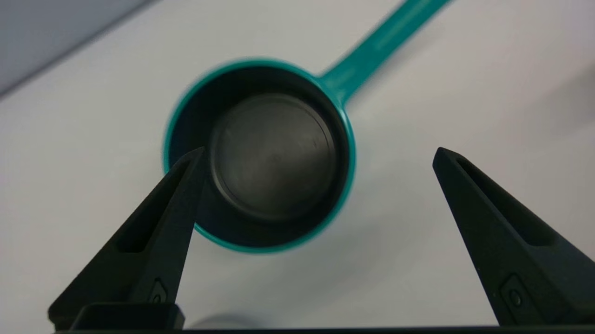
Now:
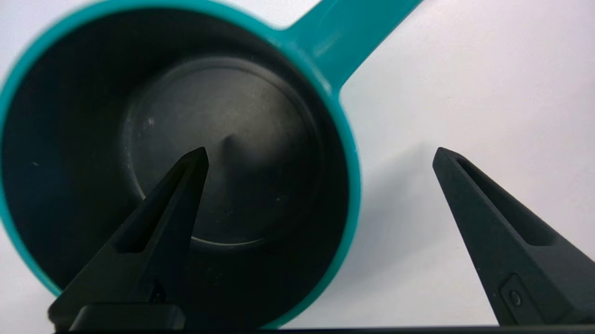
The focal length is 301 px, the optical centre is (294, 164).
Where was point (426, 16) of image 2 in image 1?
[409, 69]
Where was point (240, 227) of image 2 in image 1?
[280, 205]
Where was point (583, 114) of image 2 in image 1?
[522, 135]
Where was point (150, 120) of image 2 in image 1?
[228, 128]
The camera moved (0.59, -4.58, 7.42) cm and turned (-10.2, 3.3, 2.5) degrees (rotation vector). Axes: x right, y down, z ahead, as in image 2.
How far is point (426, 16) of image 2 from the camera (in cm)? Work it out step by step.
Same point in image 1: (409, 69)
Lens distortion: small
Without the rotation = (409, 69) rotated by (10.2, -3.3, -2.5) degrees = (392, 4)
Disparity in x = 392 - 426 = -34 px
Pixels from centre = 392 - 294 = 98 px
Depth = (focal length · move right - pixels from centre · move ahead) / disparity = (301 · 0.59 - 98 · 7.42) / (-34) = (177.59 - 727.16) / (-34) = -549.57 / (-34) = 16.2 cm
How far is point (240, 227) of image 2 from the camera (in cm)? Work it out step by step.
Same point in image 1: (280, 205)
Lens distortion: small
Without the rotation = (280, 205) rotated by (10.2, -3.3, -2.5) degrees = (263, 152)
Disparity in y = 152 - 227 = -75 px
Pixels from centre = 152 - 164 = -12 px
Depth = (focal length · move down - pixels from centre · move ahead) / disparity = (301 · (-4.58) - (-12) · 7.42) / (-75) = (-1378.58 - (-89.04)) / (-75) = -1289.54 / (-75) = 17.2 cm
